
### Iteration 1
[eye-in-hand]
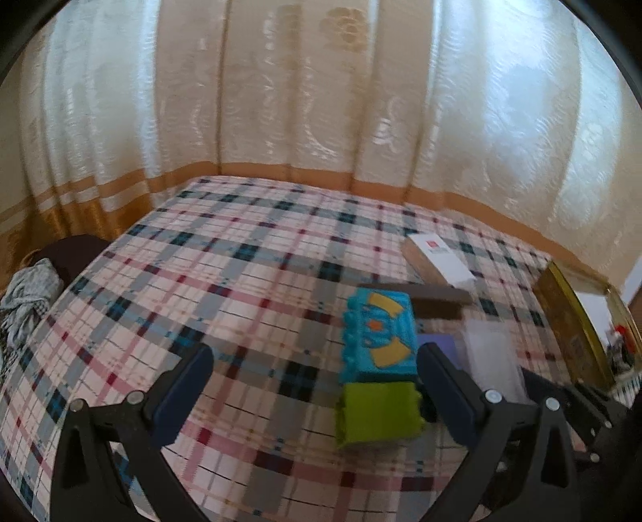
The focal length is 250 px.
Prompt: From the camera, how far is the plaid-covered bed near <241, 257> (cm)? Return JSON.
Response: {"estimate_cm": 22.7}

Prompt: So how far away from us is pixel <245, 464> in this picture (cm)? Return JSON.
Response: {"estimate_cm": 10.0}

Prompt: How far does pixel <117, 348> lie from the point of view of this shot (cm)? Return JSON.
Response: {"estimate_cm": 13.7}


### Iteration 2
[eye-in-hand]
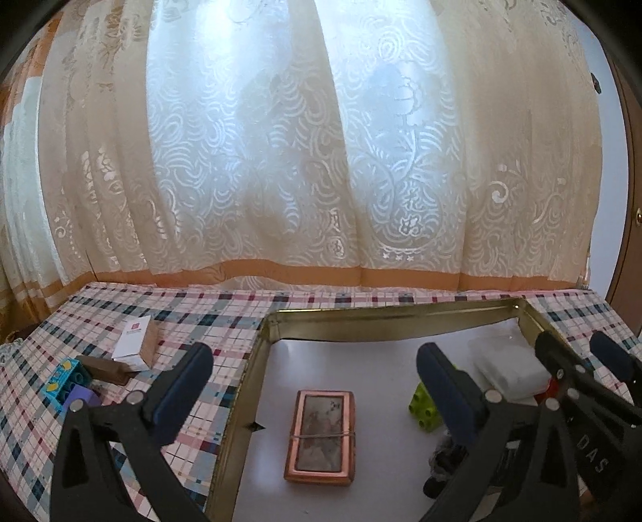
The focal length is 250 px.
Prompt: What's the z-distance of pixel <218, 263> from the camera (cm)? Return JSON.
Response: {"estimate_cm": 37.4}


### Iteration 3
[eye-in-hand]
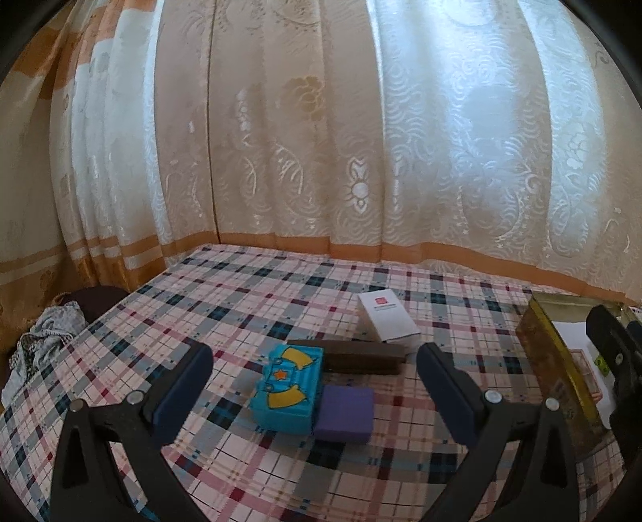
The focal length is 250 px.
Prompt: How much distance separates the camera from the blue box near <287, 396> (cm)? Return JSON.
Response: {"estimate_cm": 14.8}

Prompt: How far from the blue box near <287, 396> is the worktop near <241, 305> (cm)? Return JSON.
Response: {"estimate_cm": 16.7}

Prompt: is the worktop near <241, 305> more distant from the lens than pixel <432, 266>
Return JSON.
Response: {"estimate": false}

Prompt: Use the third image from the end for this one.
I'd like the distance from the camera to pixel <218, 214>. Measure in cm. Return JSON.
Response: {"estimate_cm": 28.9}

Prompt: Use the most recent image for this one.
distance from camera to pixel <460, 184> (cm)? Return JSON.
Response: {"estimate_cm": 30.5}


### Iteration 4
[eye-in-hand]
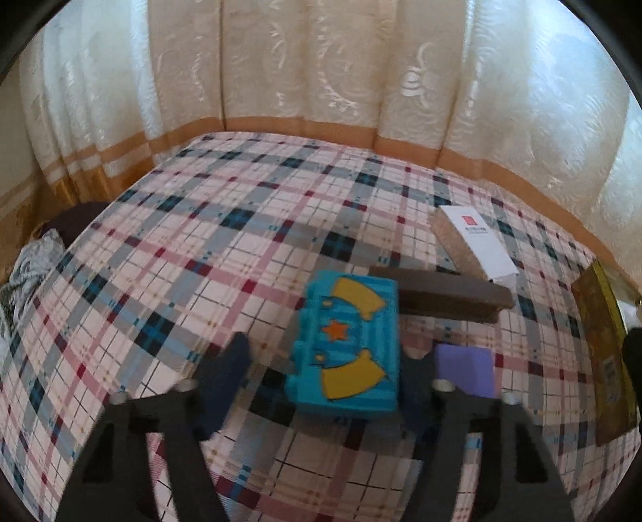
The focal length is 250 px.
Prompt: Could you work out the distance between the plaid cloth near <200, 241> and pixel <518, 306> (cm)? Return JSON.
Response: {"estimate_cm": 25.6}

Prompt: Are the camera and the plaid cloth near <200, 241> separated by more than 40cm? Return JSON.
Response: {"estimate": false}

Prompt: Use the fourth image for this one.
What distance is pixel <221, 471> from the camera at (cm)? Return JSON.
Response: {"estimate_cm": 8.1}

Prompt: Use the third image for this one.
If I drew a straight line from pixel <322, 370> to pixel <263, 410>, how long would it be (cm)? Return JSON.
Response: {"estimate_cm": 6.4}

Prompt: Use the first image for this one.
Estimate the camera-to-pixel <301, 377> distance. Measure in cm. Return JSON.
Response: {"estimate_cm": 14.6}

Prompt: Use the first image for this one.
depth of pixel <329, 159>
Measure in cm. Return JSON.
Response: {"estimate_cm": 34.2}

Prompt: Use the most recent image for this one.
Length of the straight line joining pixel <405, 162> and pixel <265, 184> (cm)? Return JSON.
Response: {"estimate_cm": 17.8}

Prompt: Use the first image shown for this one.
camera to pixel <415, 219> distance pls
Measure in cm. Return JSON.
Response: {"estimate_cm": 32.4}

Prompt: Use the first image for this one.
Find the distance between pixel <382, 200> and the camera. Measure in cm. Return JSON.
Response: {"estimate_cm": 35.3}

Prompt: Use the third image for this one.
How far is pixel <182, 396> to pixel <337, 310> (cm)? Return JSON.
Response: {"estimate_cm": 22.3}

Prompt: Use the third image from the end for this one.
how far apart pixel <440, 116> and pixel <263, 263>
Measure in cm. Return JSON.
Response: {"estimate_cm": 31.4}

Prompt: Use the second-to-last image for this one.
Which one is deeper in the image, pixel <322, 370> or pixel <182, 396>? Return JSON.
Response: {"estimate": "pixel <322, 370>"}

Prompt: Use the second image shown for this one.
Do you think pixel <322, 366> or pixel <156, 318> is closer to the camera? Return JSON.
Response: {"estimate": "pixel <322, 366>"}

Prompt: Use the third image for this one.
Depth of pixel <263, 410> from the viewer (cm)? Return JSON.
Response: {"estimate_cm": 13.8}

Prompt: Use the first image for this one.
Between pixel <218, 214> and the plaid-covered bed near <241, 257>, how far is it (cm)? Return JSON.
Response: {"estimate_cm": 10.0}

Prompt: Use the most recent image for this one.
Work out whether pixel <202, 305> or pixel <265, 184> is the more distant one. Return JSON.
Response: {"estimate": "pixel <265, 184>"}

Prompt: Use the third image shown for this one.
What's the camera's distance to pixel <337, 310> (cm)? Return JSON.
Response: {"estimate_cm": 28.1}

